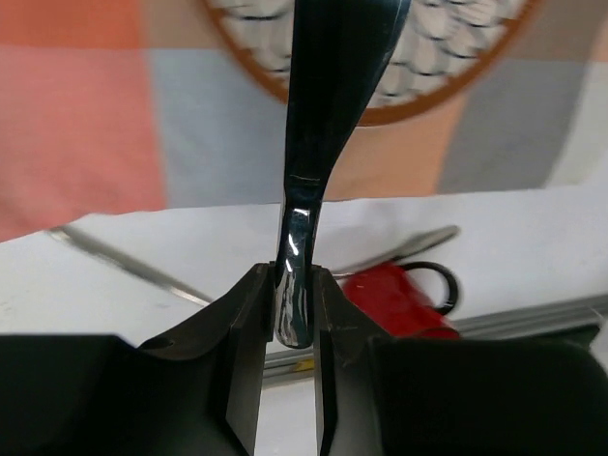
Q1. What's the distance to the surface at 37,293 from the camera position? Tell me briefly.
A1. Maybe 26.6 cm.

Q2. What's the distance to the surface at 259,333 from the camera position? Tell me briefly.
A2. Maybe 12.7 cm.

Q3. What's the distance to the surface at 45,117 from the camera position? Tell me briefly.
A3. Maybe 19.9 cm.

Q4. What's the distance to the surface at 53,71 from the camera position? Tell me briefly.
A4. Maybe 18.9 cm.

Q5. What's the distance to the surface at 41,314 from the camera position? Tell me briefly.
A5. Maybe 27.7 cm.

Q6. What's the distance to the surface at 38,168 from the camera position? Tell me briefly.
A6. Maybe 20.8 cm.

